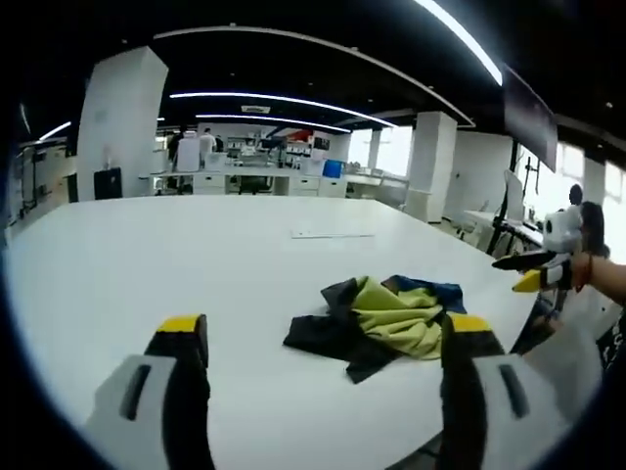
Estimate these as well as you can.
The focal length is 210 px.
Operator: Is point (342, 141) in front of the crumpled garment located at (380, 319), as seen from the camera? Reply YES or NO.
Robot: NO
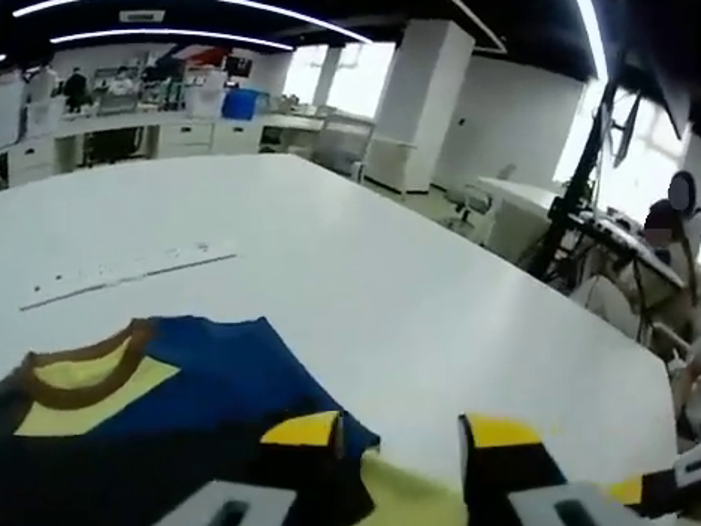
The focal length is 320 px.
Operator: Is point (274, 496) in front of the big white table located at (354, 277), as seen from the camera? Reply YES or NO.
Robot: YES
